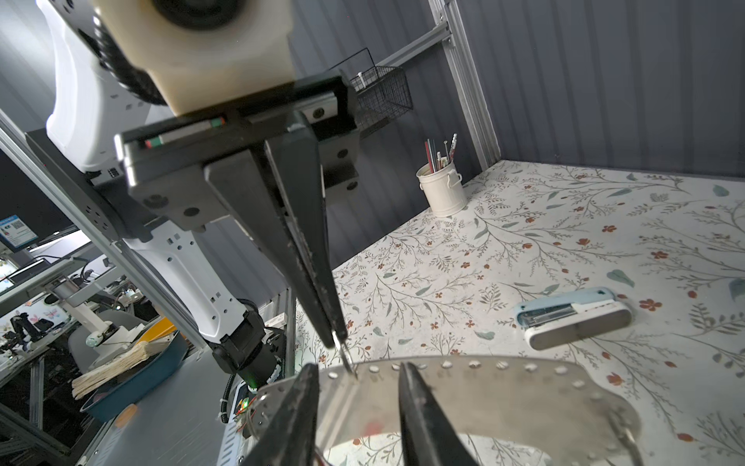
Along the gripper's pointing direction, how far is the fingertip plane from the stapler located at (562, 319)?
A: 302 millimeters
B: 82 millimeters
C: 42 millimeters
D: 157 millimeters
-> D
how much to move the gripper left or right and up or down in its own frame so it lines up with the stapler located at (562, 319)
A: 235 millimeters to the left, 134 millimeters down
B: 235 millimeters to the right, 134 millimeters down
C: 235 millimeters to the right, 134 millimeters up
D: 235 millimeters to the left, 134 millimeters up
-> B
